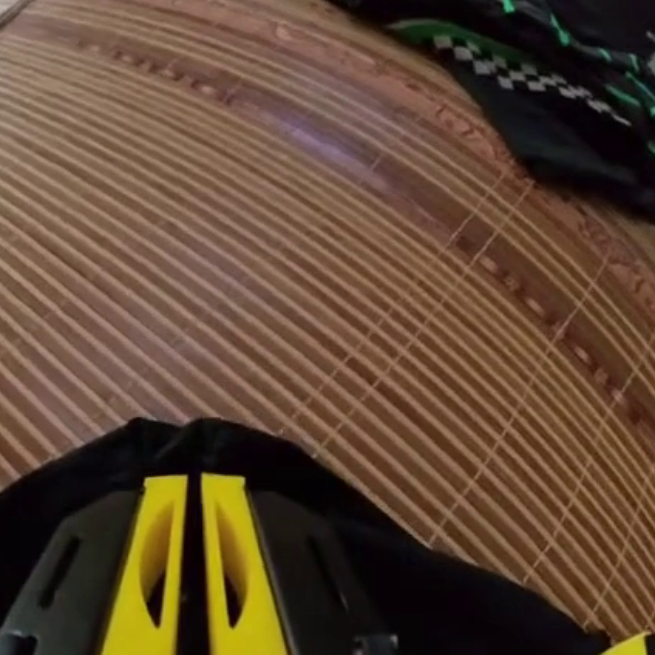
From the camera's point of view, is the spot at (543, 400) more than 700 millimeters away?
no
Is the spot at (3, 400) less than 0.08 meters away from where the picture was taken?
no
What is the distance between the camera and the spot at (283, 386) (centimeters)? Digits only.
23.4
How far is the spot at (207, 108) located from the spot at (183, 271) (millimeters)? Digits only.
168
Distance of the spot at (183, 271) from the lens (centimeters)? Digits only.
25.5
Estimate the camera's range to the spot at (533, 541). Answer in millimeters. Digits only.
236
